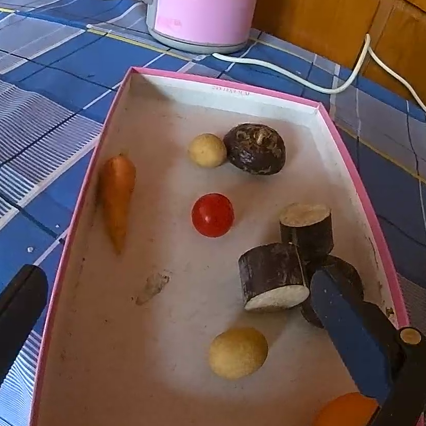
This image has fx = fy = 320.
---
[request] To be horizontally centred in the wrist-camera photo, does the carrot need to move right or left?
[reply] Right.
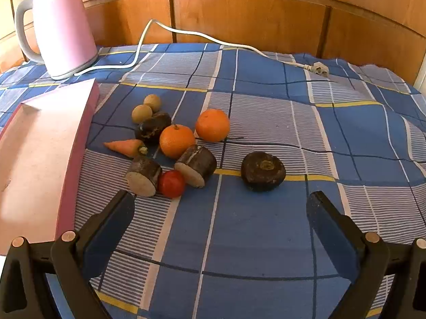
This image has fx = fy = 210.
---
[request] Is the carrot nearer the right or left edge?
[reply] Left.
